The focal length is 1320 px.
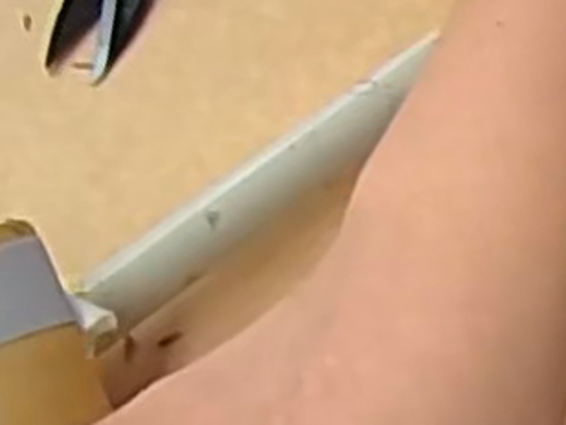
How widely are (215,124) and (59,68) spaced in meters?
0.046

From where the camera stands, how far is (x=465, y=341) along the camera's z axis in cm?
22.5

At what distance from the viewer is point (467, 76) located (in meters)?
0.248

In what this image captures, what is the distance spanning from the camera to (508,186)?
0.236 m

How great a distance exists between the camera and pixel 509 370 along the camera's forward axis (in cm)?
22.4

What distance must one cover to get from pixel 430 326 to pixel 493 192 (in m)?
0.028

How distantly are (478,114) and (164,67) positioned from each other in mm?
133

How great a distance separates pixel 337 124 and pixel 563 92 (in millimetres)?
91

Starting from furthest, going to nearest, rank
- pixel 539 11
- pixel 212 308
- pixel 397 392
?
pixel 212 308 → pixel 539 11 → pixel 397 392

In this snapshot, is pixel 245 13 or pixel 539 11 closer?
pixel 539 11

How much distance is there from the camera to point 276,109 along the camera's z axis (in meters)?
0.353

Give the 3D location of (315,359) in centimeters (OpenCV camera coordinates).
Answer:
(0.6, 2.6, 23.2)

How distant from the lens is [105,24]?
1.195 ft

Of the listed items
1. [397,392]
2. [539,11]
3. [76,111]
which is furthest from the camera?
[76,111]

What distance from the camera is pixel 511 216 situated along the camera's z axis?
0.233m

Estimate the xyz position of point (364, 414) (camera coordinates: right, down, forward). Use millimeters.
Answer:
(14, 34, 222)

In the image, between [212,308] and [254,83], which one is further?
[254,83]

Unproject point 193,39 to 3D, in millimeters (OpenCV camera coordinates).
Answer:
(-24, -47, 362)

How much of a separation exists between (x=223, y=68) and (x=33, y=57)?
0.050 metres

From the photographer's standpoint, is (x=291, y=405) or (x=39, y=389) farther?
(x=39, y=389)

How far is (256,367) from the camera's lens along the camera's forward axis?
0.236 m

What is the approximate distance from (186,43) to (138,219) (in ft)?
0.187

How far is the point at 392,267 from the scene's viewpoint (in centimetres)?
23.6
